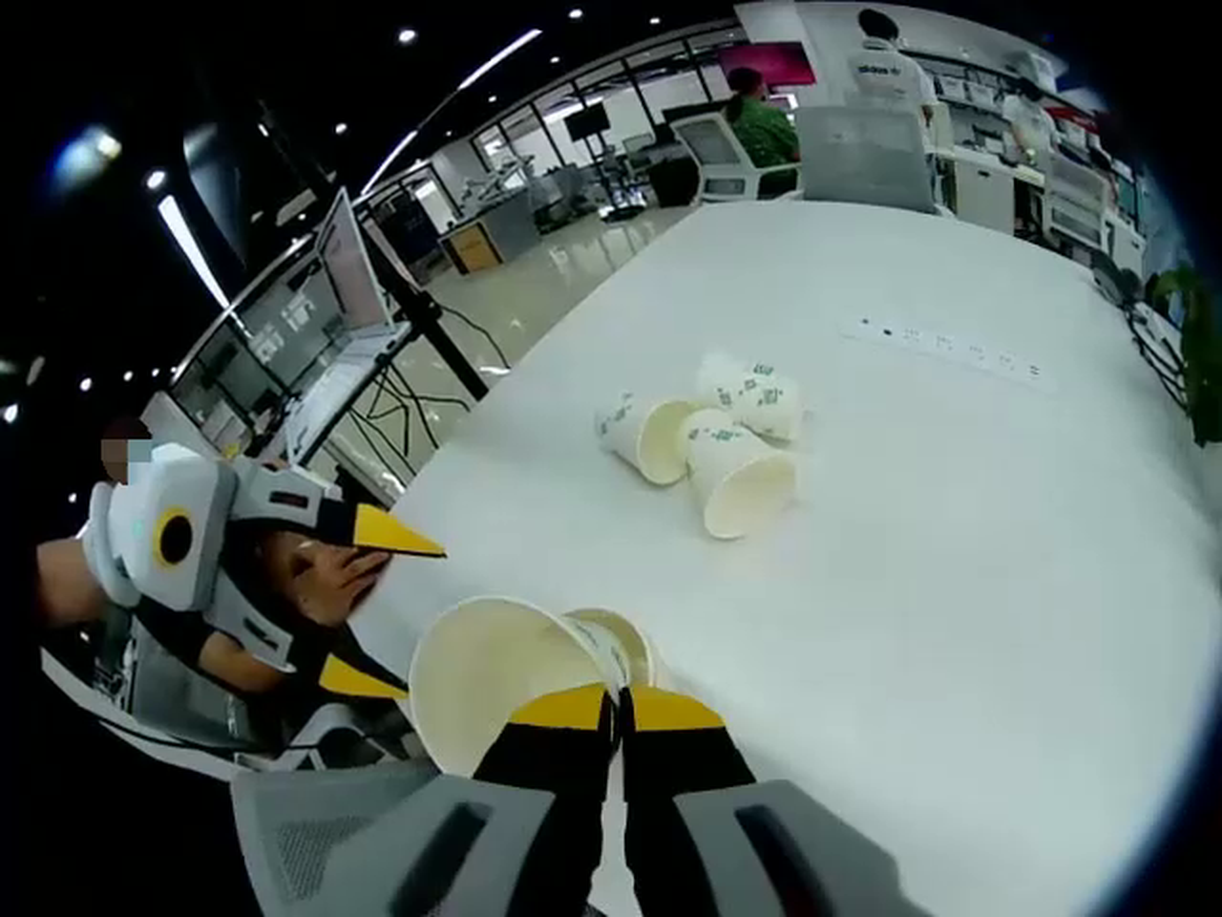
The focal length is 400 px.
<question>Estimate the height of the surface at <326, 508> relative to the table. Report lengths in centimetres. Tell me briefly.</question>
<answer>It's 19.6 cm up.</answer>
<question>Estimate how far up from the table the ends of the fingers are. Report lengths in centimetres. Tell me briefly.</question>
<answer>The tips are 14.1 cm up.</answer>
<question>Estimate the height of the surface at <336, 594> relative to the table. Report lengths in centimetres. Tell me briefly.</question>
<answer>It's 2.7 cm up.</answer>
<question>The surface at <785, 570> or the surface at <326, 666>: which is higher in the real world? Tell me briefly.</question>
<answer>It's the surface at <326, 666>.</answer>
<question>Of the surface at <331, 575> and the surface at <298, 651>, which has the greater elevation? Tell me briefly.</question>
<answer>The surface at <298, 651> is higher.</answer>
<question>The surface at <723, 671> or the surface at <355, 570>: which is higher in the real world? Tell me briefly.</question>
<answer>The surface at <355, 570> is higher.</answer>
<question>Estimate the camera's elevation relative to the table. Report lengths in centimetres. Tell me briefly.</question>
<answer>The camera is at 27.1 cm.</answer>
